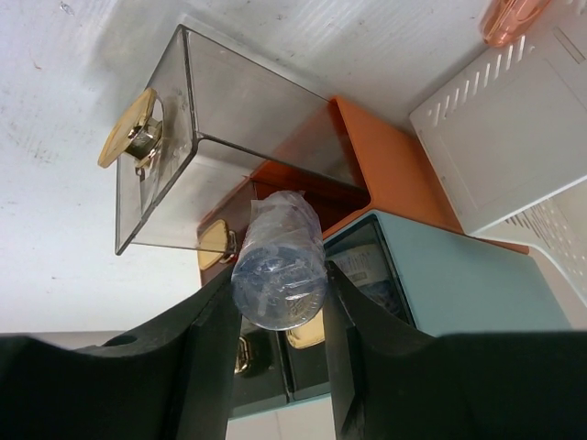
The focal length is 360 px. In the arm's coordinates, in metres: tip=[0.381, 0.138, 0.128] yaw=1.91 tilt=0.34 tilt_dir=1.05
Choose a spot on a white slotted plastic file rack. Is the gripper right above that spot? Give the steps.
White slotted plastic file rack: pixel (502, 132)
Going straight down, the gripper lands at: (270, 217)
Error right in the picture ~ 0.128 m
Error up in the picture ~ -0.007 m, ignoring height (the point only appears above the landing spot because of the viewpoint)
Picture right, in the arm's axes = (cos(yaw), sin(yaw)) = (cos(1.91), sin(1.91)) = (-0.333, 0.943)
Picture up, in the arm's axes = (-sin(yaw), cos(yaw)) = (-0.943, -0.333)
Move = error right * picture right + error up * picture up = 0.128 * (-0.333, 0.943) + (-0.007) * (-0.943, -0.333) = (-0.036, 0.123) m
New position = tip + move = (0.381, 0.138) + (-0.036, 0.123) = (0.345, 0.261) m
Length of the move = sqrt((-0.036)**2 + 0.123**2) = 0.128 m
Lined up (within 0.02 m)? 0.128 >= 0.02, so no
